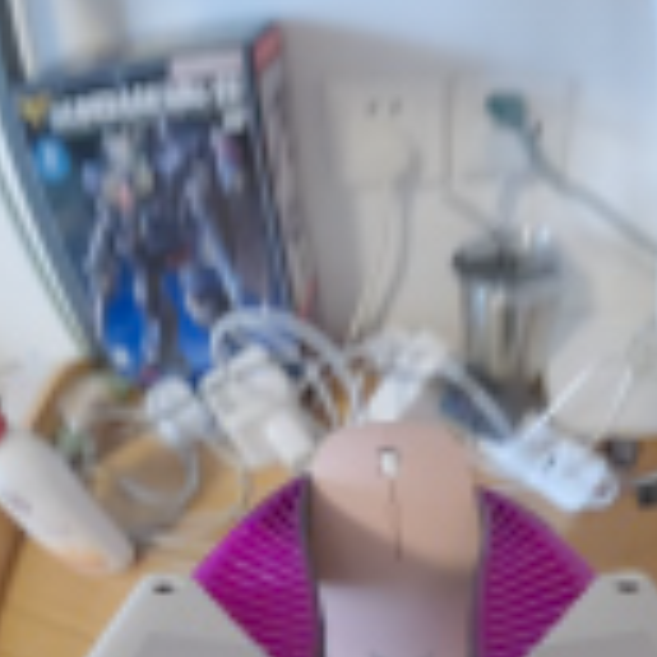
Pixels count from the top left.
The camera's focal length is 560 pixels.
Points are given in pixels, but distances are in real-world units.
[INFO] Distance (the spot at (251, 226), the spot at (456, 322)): 22.6 cm.
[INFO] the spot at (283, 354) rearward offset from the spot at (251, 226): 7.5 cm.
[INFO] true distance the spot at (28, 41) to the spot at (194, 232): 23.2 cm.
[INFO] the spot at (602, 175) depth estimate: 40.3 cm.
